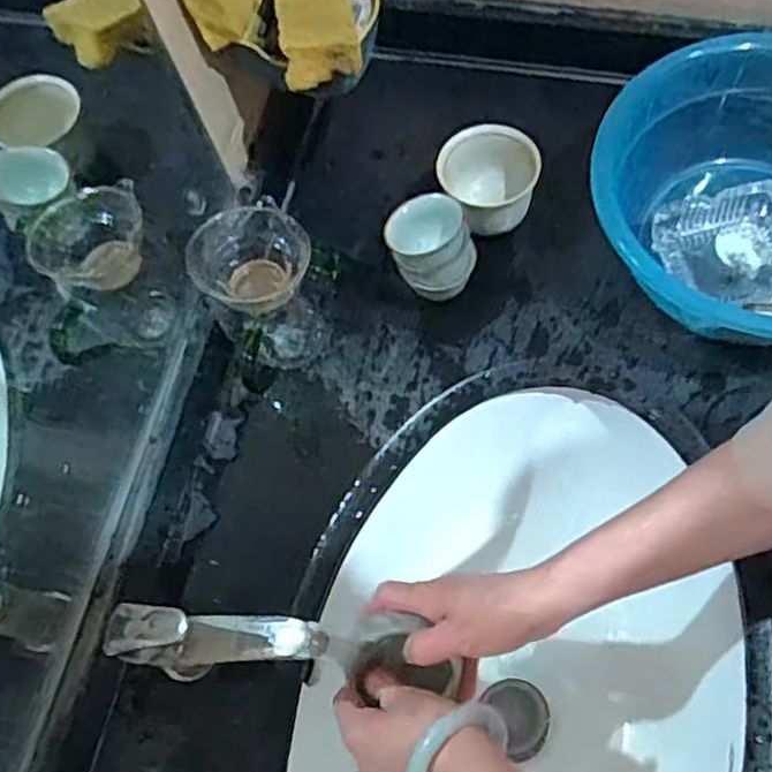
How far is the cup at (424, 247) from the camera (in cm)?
58.4
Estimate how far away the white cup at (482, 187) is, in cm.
61.5
